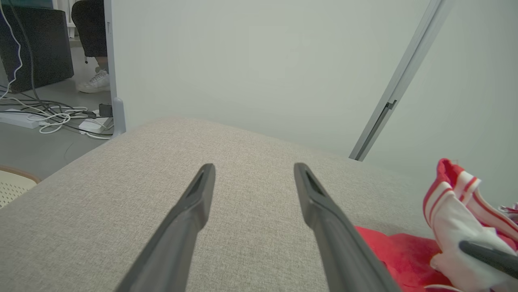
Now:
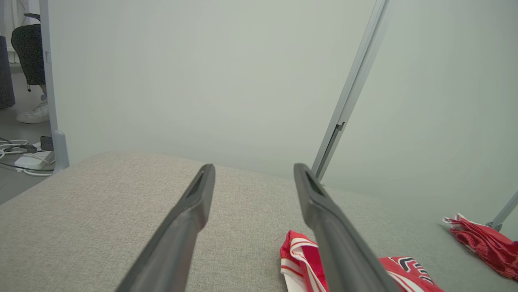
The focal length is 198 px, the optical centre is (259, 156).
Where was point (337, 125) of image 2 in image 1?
[388, 104]
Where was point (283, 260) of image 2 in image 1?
hidden
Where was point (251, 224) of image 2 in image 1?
hidden
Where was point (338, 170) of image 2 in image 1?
[382, 152]
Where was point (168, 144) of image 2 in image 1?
[214, 115]
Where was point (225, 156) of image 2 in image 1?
[266, 130]
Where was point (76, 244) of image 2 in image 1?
[158, 185]
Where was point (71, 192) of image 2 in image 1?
[146, 145]
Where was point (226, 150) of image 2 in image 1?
[268, 123]
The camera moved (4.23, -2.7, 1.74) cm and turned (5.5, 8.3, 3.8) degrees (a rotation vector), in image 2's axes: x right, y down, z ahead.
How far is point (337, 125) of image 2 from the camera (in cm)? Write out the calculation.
In image 1: (388, 104)
Lens distortion: small
With the camera's turn undone = (388, 104) rotated by (-5.5, -8.3, -3.8) degrees = (346, 120)
Parallax in x = 346 − 337 = 9 px, too small to triangulate
Depth by eye ≈ 74.4 cm
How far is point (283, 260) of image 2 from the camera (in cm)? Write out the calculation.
In image 1: hidden, so can't triangulate
Depth by eye ≈ 23.2 cm
